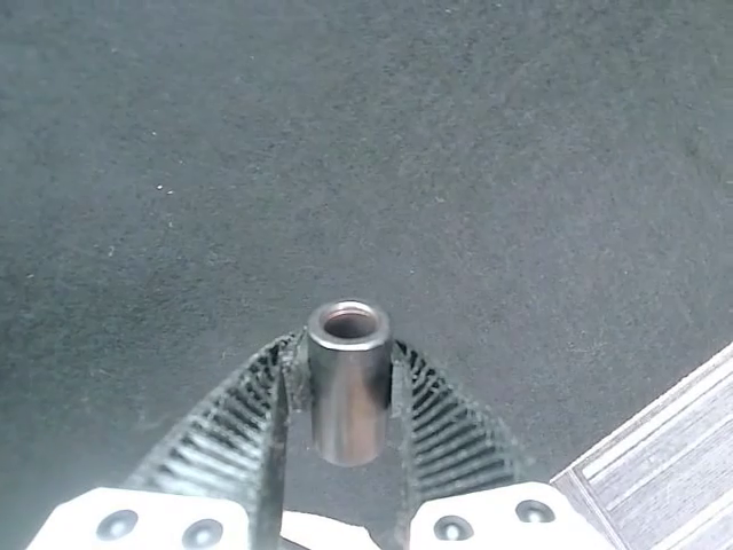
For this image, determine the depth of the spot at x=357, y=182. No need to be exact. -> The camera is 21 centimeters from the spot at x=357, y=182.
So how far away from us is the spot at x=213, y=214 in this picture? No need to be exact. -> The spot at x=213, y=214 sits about 20 centimeters away.
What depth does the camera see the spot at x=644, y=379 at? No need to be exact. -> About 24 centimeters.
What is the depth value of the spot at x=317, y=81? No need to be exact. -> About 20 centimeters.
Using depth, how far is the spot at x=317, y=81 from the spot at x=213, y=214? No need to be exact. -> approx 7 centimeters
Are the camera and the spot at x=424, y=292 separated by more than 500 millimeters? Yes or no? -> No
